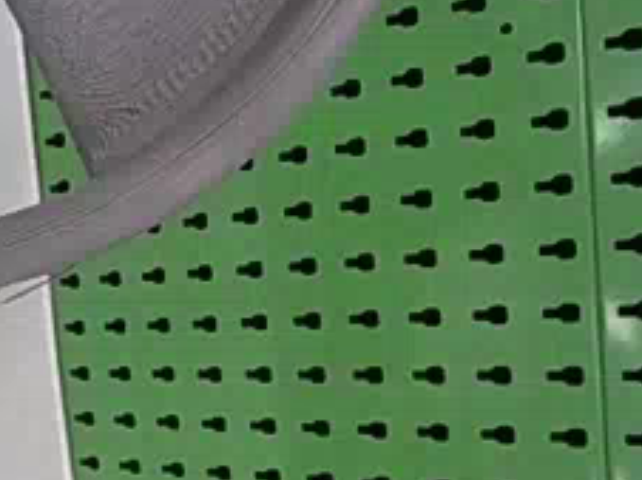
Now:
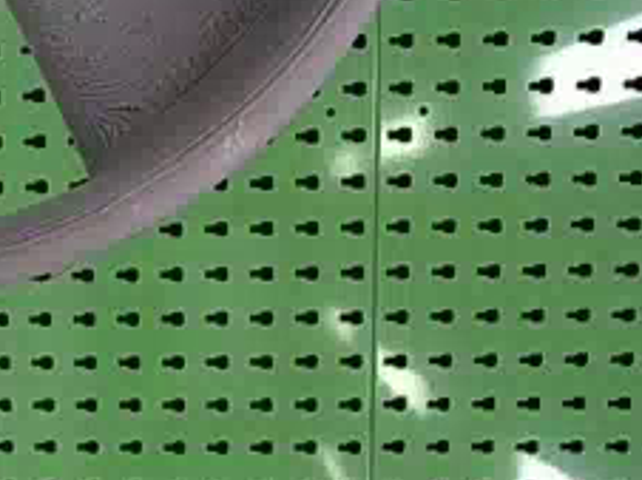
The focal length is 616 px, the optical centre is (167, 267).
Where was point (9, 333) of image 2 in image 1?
[129, 341]
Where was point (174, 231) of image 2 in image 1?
[305, 211]
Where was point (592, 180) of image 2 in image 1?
out of view
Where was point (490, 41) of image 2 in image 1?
out of view
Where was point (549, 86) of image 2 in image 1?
out of view
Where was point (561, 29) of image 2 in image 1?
out of view
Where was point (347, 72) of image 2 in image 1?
out of view
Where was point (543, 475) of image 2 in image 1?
out of view
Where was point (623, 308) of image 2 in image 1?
out of view
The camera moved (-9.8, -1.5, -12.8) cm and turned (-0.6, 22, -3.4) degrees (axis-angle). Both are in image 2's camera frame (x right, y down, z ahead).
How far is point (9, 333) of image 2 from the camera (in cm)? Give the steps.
In image 1: (129, 341)
Lens distortion: small
Without the rotation = (129, 341) rotated by (0.6, -22, 3.4) degrees = (-132, 332)
Parallax in x = -132 - 9 = -141 px
Pixels from centre = -132 - 167 = -299 px
Depth = (focal length * move right - pixels from centre * move ahead) / parallax = (616 * (-9.8) - (-299) * (-12.8)) / (-141) = (-6036.8 - 3827.2) / (-141) = -9864 / (-141) = 70.0 cm
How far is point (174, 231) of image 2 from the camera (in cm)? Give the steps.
In image 1: (305, 211)
Lens distortion: small
Without the rotation = (305, 211) rotated by (0.6, -22, 3.4) degrees = (69, 206)
Parallax in x = 69 - 174 = -105 px
Pixels from centre = 69 - 167 = -98 px
Depth = (focal length * move right - pixels from centre * move ahead) / parallax = (616 * (-9.8) - (-98) * (-12.8)) / (-105) = (-6036.8 - 1254.4) / (-105) = -7291.2 / (-105) = 69.4 cm
